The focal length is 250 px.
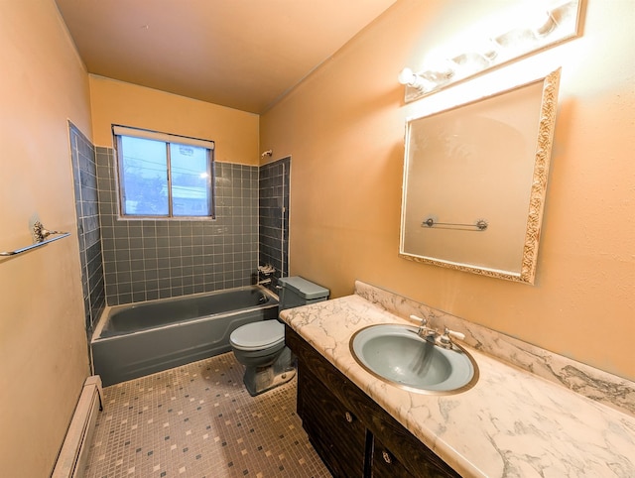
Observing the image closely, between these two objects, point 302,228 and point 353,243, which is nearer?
point 353,243

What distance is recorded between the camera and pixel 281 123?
2.52m

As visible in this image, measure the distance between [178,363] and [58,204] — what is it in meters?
1.48

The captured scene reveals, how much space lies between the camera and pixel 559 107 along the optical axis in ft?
2.72

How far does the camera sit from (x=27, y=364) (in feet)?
3.06

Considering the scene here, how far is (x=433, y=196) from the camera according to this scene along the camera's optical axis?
1.20 metres

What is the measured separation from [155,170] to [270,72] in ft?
5.26

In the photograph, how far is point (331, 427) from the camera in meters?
1.12

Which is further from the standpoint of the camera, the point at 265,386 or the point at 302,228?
the point at 302,228

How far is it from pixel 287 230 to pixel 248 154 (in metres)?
1.19

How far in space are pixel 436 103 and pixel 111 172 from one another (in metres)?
2.81

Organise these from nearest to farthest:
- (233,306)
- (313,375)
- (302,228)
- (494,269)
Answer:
(494,269) → (313,375) → (302,228) → (233,306)

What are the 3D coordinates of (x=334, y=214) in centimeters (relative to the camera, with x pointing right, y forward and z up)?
(13, 185, 18)

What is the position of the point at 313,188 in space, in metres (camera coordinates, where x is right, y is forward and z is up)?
(-0.04, 2.07, 0.42)

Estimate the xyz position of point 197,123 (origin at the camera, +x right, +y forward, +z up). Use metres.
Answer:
(-1.30, 2.68, 1.25)

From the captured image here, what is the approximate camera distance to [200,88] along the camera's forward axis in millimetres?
2363

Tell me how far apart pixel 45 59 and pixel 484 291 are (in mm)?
2374

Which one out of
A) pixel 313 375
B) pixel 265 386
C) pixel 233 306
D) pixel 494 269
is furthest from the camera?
pixel 233 306

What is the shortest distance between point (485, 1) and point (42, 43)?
6.69 feet

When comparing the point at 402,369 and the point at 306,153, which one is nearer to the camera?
the point at 402,369

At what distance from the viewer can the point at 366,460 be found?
93cm

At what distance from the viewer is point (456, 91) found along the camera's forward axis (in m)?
1.10

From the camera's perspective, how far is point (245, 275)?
317 cm
